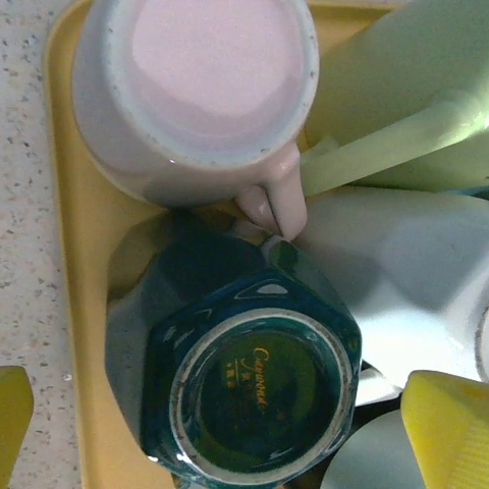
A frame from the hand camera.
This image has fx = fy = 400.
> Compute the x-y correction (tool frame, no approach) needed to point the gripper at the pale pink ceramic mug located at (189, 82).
left 0.6 cm / up 6.5 cm
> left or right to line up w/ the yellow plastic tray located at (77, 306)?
left
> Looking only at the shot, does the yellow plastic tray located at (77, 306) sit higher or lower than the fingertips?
higher
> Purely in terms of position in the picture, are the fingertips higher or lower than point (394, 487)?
higher
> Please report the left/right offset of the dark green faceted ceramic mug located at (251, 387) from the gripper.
right 0.9 cm
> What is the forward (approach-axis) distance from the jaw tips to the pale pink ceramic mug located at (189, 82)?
3.1 cm
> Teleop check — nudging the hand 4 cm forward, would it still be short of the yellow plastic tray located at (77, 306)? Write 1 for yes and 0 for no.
1
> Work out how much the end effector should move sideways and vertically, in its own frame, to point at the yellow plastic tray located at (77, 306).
left 6.7 cm / down 4.1 cm
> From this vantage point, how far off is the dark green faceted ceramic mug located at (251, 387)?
9.8 cm
